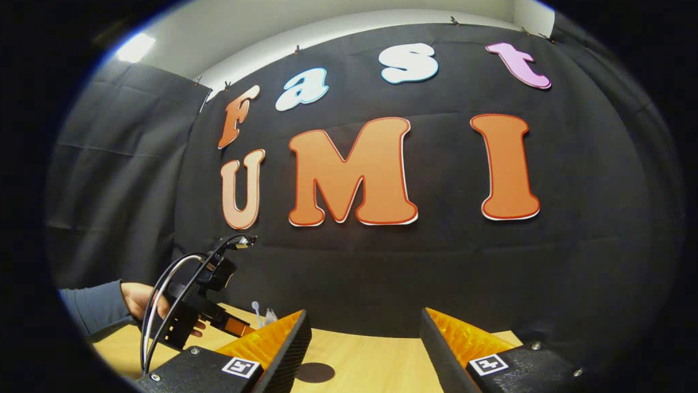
Q: depth from camera for point x=436, y=290
Use centimeters.
A: 43.2 centimeters
Q: How far is point x=247, y=287 from me, looking through this camera? Use centimeters.
A: 67.3 centimeters
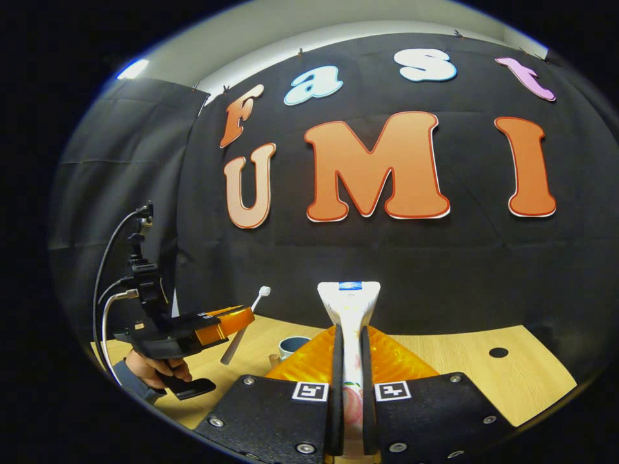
Q: depth from camera for point x=385, y=268
Use centimeters.
A: 46.6 centimeters
Q: How far is point x=425, y=354 from me, looking through this camera? Use centimeters.
A: 35.4 centimeters
